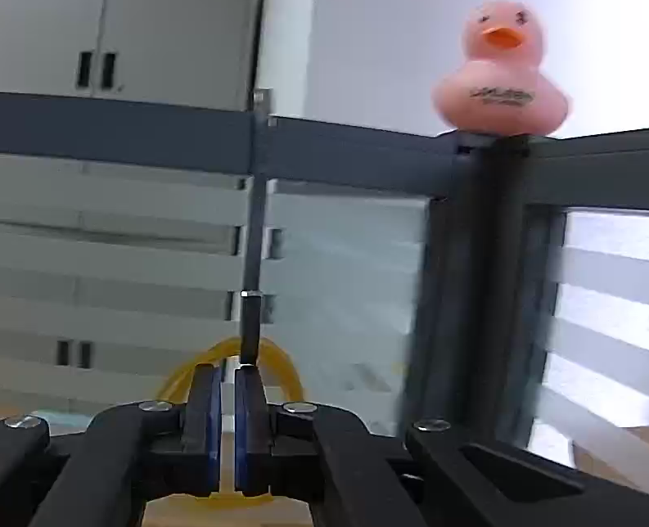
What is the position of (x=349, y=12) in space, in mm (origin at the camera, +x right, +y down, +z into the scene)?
(44, -362, 840)

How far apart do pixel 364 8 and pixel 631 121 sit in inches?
19.85

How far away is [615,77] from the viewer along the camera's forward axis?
0.938 meters

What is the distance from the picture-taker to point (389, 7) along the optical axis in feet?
2.794

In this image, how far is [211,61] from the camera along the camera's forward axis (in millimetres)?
1761

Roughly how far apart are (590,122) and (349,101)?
1.373 feet

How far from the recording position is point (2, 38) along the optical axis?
163.7cm

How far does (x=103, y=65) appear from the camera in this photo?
1.701 metres

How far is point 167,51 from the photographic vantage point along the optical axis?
68.19 inches

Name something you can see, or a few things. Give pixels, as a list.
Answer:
- pink rubber duck [500, 74]
- glass partition [2, 254]

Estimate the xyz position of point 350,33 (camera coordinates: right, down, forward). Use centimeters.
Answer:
(4.4, -33.0, 84.3)

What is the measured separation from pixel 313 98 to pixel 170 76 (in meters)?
1.059

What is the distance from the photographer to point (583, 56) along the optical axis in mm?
922

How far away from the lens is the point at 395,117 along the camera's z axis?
2.854 feet
